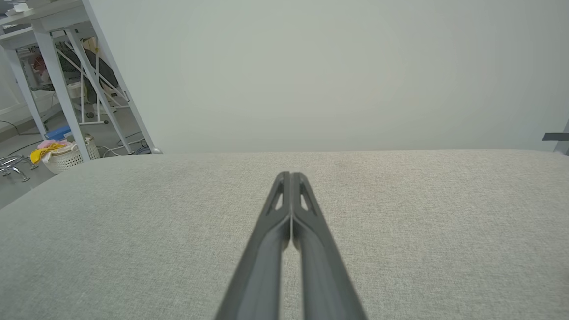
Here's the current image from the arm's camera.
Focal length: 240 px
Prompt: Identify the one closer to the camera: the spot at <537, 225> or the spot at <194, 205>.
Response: spot at <537, 225>

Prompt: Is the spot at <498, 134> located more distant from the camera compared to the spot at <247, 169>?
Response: Yes

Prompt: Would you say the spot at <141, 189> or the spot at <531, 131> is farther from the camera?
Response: spot at <531, 131>

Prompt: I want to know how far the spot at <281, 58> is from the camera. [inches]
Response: 23

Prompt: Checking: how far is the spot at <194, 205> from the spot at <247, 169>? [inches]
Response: 4

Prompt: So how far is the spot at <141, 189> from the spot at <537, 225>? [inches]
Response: 22

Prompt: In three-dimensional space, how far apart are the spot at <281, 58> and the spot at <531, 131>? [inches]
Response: 24

